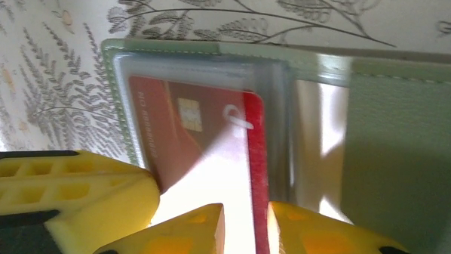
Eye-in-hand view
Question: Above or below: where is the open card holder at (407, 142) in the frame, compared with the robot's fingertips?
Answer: above

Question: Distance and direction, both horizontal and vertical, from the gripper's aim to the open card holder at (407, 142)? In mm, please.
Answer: right 38; up 34

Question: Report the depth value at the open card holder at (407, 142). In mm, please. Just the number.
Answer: 70

